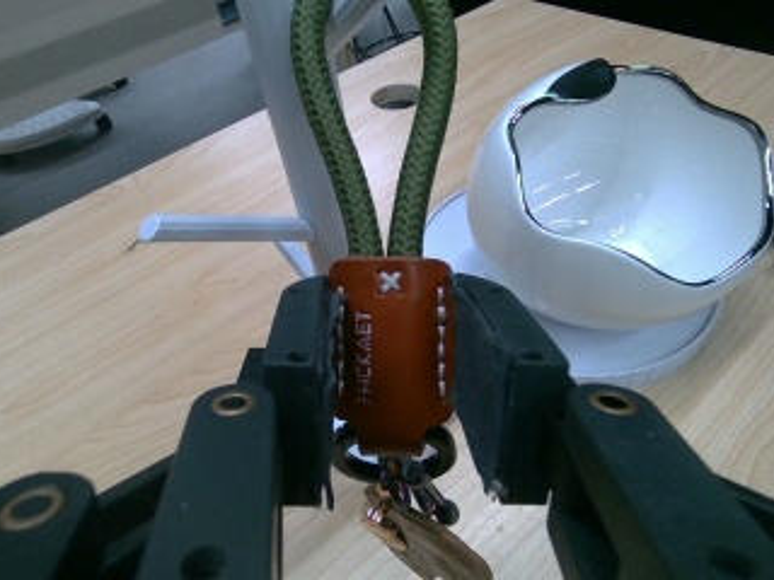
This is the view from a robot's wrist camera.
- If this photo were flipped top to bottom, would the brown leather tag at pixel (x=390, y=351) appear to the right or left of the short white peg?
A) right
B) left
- A) right
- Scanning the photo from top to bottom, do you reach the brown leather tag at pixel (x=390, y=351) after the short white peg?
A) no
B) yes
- B) yes
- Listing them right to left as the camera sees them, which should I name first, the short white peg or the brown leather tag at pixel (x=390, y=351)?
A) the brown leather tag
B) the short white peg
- A) the brown leather tag
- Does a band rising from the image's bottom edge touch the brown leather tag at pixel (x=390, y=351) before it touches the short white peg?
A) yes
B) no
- A) yes
